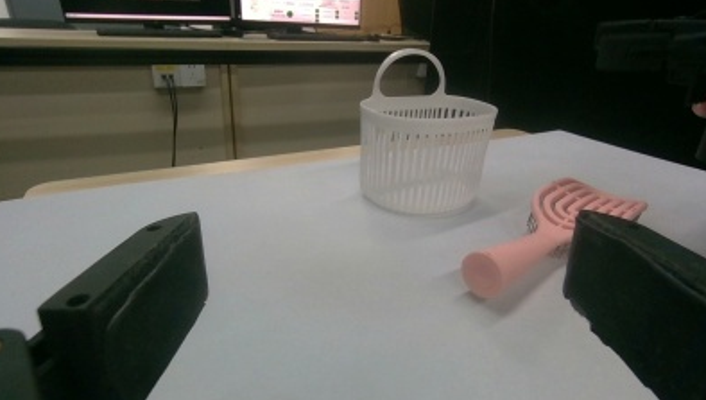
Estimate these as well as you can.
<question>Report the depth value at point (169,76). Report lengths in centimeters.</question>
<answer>That's 128.8 centimeters.</answer>
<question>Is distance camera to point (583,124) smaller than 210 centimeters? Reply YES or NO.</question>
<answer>YES</answer>
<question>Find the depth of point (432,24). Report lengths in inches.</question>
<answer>Depth: 54.1 inches.</answer>
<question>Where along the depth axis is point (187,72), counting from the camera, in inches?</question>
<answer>It's 51.6 inches away.</answer>
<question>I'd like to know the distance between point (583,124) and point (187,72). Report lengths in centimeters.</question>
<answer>Just about 127.6 centimeters.</answer>
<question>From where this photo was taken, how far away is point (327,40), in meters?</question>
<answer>The depth is 1.534 meters.</answer>
